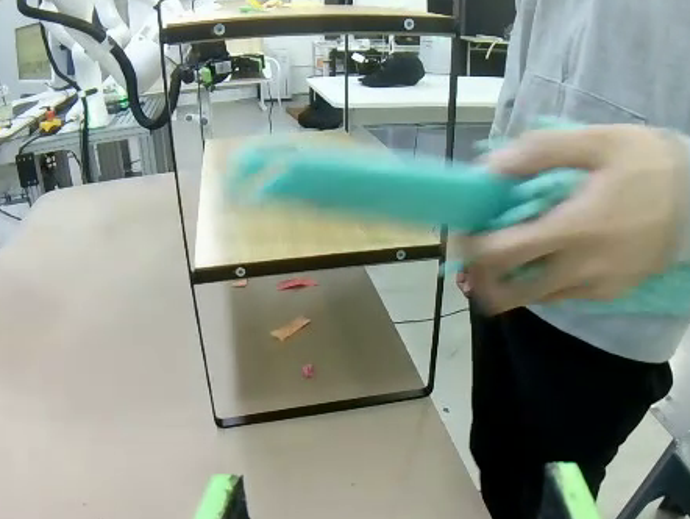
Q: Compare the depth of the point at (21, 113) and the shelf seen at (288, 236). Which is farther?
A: The point at (21, 113)
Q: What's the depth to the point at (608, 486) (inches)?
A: Approximately 53.0 inches
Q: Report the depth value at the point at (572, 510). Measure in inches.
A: Approximately 4.2 inches
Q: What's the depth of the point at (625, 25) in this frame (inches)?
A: Approximately 18.2 inches
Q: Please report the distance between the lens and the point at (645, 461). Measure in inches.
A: Approximately 55.4 inches
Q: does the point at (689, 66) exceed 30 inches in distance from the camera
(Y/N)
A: N
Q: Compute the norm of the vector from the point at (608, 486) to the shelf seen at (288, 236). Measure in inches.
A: Approximately 52.5 inches
